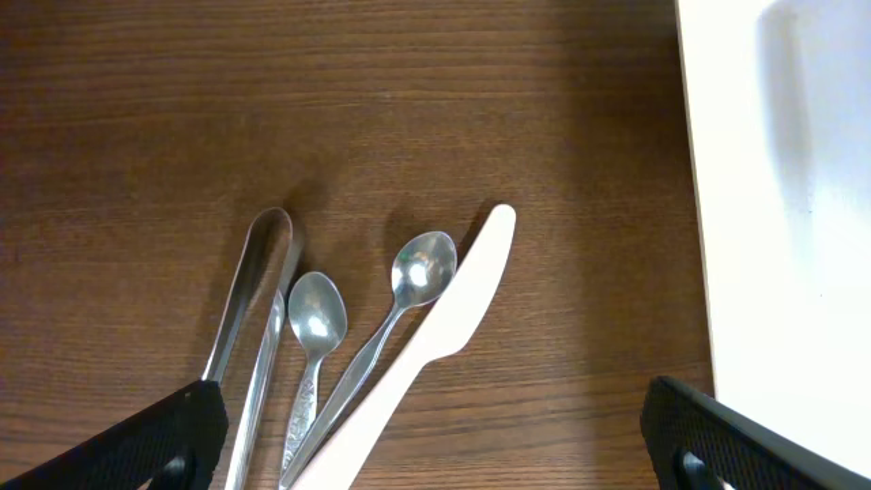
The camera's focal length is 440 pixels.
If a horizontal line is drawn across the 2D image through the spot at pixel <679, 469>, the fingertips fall above it.
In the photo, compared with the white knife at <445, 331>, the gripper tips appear lower.
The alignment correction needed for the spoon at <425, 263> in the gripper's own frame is 4 millimetres left and 21 millimetres down.
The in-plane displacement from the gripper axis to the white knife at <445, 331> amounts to 5 millimetres right and 55 millimetres down.
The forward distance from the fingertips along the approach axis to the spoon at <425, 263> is 103 millimetres.
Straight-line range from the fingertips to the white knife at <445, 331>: 113 millimetres.
